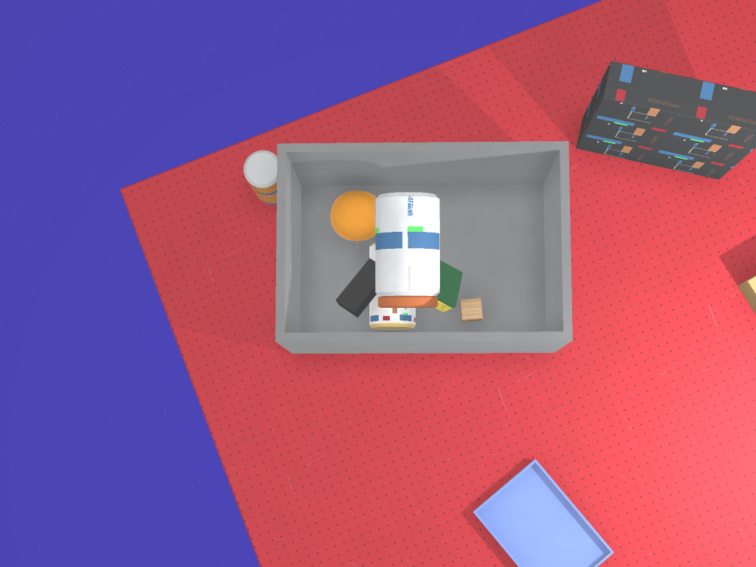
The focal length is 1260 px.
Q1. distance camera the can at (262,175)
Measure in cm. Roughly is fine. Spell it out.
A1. one hundred seventy-three centimetres

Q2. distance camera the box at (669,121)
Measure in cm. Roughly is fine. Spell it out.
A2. one hundred sixty-two centimetres

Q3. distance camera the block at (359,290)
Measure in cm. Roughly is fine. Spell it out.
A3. one hundred seventy-five centimetres

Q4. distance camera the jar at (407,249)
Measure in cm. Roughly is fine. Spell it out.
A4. one hundred sixty-four centimetres

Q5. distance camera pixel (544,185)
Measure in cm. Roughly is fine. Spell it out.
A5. one hundred eighty-three centimetres

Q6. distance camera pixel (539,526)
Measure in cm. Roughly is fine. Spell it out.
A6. one hundred seventy-nine centimetres

